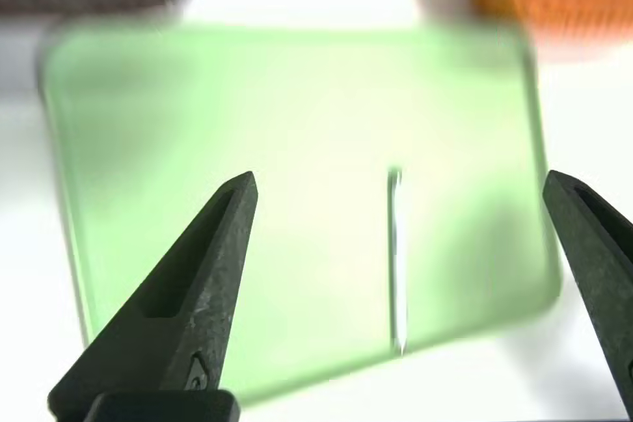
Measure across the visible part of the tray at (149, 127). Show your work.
Real span: about 38.9 cm
Opposite edges: (65, 228), (545, 163)
Span in pixels = sqrt((545 - 65)^2 + (228 - 163)^2) = 484 px
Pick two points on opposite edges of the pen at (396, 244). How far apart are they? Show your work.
Real span: about 15.1 cm
Opposite edges: (395, 168), (398, 354)
Span in pixels = sqrt((398 - 395)^2 + (354 - 168)^2) = 186 px
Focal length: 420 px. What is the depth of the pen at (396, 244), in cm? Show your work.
Distance = focal length * real span / span in pixels = 420 * 15.1 / 186 = 34.1 cm
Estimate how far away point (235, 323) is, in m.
0.30
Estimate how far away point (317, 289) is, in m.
0.32
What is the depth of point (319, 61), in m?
0.32
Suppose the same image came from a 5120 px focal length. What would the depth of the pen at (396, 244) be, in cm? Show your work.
Distance = focal length * real span / span in pixels = 5120 * 15.1 / 186 = 415.7 cm
